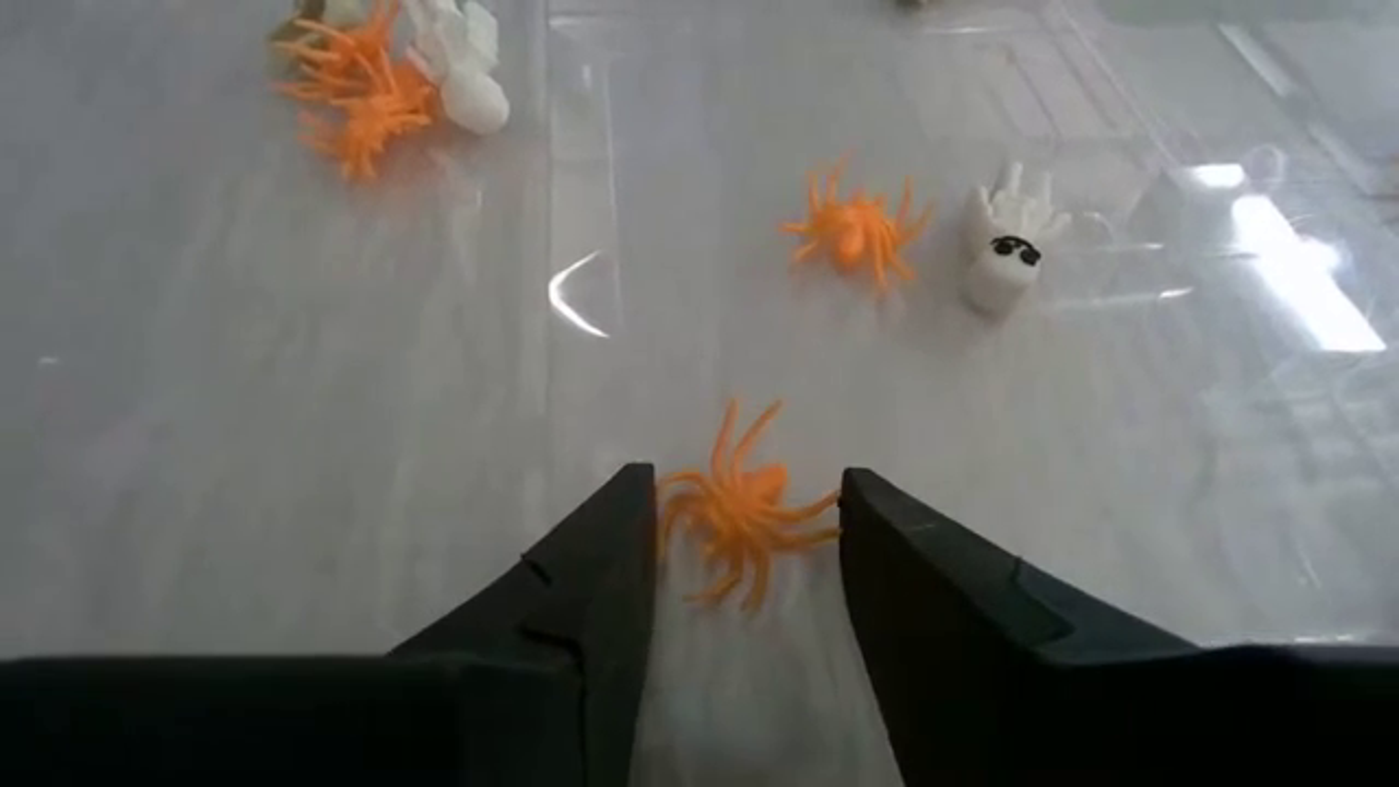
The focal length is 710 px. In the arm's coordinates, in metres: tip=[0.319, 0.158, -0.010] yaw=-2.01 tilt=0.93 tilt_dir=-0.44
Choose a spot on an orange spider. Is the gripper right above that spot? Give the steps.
Orange spider: pixel (744, 521)
Going straight down, the gripper lands at: (761, 515)
Error right in the image ≈ -0.003 m
Error up in the image ≈ 0.000 m
Image right, in the arm's axes = (cos(yaw), sin(yaw)) = (cos(-2.01), sin(-2.01)) = (-0.425, -0.905)
Image up, in the arm's axes = (-sin(yaw), cos(yaw)) = (0.905, -0.425)
Move = error right × image right + error up × image up = -0.003 × (-0.425, -0.905) + 0.000 × (0.905, -0.425) = (0.001, 0.003) m
Goal = tip + move = (0.319, 0.158) + (0.001, 0.003) = (0.320, 0.161) m
Length of the move = √(0.001² + 0.003²) = 0.003 m
Lined up (within 0.02 m)? 0.003 < 0.02, so yes
